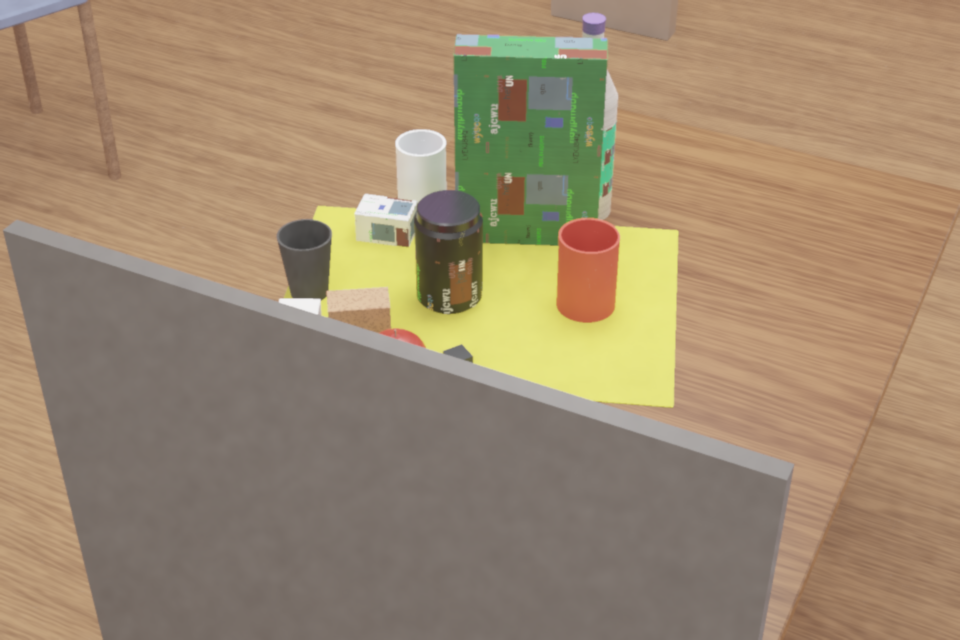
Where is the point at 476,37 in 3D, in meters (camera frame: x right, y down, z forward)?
(-0.005, -0.366, 1.901)

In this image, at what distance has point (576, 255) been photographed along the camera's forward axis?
6.042ft

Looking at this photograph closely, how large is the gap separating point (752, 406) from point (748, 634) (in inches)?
22.43

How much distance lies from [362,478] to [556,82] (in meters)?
0.722

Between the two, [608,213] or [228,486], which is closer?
[228,486]

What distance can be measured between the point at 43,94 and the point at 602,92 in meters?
2.110

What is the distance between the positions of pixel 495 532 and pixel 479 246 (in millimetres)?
628

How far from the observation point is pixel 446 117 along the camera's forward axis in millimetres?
3497

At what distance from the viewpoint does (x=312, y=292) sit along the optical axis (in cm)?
192.1

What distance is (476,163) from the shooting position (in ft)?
6.438

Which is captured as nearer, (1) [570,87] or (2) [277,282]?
(1) [570,87]

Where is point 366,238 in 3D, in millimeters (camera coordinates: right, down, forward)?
(-158, -113, 2041)

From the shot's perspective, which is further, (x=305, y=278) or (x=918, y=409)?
(x=918, y=409)

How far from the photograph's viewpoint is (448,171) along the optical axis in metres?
2.194

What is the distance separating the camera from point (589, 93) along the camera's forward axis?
6.191 feet

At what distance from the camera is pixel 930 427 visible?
2.637m

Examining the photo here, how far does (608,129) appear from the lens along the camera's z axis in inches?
78.75

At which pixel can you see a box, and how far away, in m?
(361,307), 1.835 m
